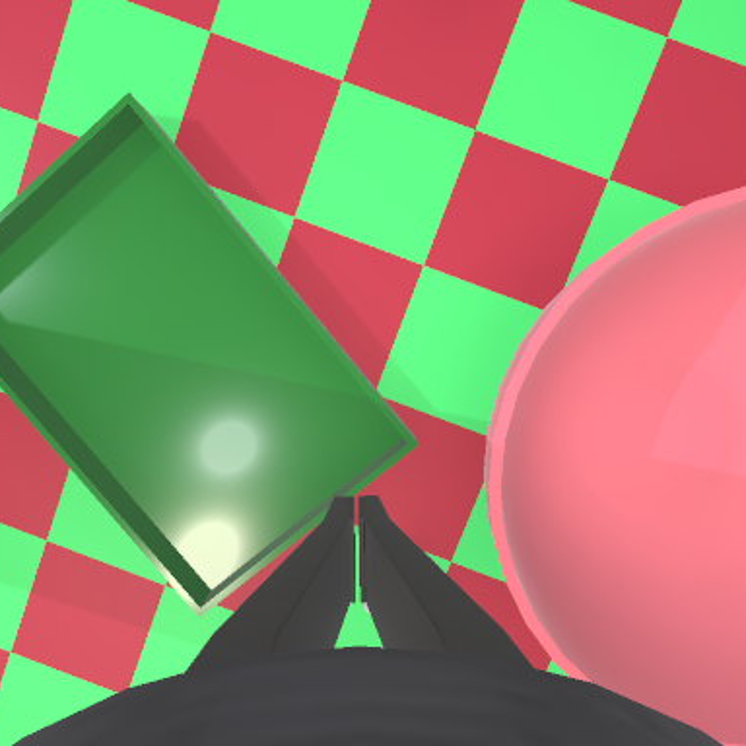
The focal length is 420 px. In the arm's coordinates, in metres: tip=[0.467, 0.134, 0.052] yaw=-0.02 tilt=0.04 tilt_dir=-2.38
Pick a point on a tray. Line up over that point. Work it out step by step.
Tray: pixel (166, 358)
Where the gripper would land: (359, 486)
Gap right in the picture ≈ -0.069 m
Gap up in the picture ≈ 0.050 m
Picture right, in the arm's axes = (cos(yaw), sin(yaw)) = (cos(-0.02), sin(-0.02)) = (1.000, -0.020)
Picture up, in the arm's axes = (-sin(yaw), cos(yaw)) = (0.020, 1.000)
Move = gap right × picture right + gap up × picture up = -0.069 × (1.000, -0.020) + 0.050 × (0.020, 1.000) = (-0.068, 0.051) m
Goal = tip + move = (0.467, 0.134) + (-0.068, 0.051) = (0.399, 0.185) m
Distance to move = √((-0.068)² + 0.051²) = 0.085 m
Lined up before the move (within 0.02 m)? 0.085 ≥ 0.02, so no
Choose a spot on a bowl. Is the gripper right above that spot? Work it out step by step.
Bowl: pixel (692, 467)
Where the gripper would land: (359, 486)
Gap right in the picture ≈ 0.119 m
Gap up in the picture ≈ 0.007 m
Picture right, in the arm's axes = (cos(yaw), sin(yaw)) = (cos(-0.02), sin(-0.02)) = (1.000, -0.020)
Picture up, in the arm's axes = (-sin(yaw), cos(yaw)) = (0.020, 1.000)
Move = gap right × picture right + gap up × picture up = 0.119 × (1.000, -0.020) + 0.007 × (0.020, 1.000) = (0.119, 0.005) m
Goal = tip + move = (0.467, 0.134) + (0.119, 0.005) = (0.586, 0.139) m
Distance to move = √(0.119² + 0.005²) = 0.119 m
Lined up (within 0.02 m)? 0.119 ≥ 0.02, so no
